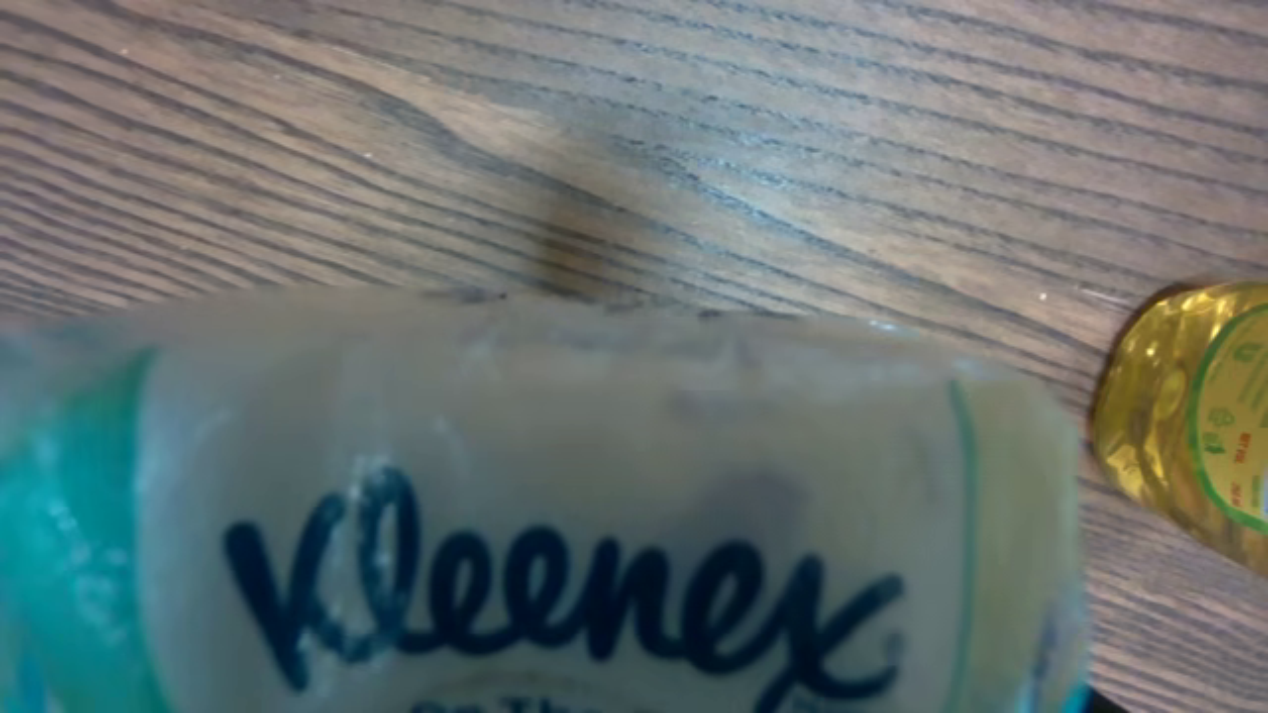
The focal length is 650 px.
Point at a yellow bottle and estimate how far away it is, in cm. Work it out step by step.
Location: (1181, 403)
Endpoints: (1180, 294), (1180, 525)
Apparent size = 525 − 294 = 231 px
Physical size ≈ 5.5 cm
Depth = focal length × physical size / apparent size = 650 × 5.5 / 231 = 15.5 cm
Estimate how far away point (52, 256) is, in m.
0.15
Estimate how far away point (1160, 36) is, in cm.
15.1
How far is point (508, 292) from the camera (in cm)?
15.4
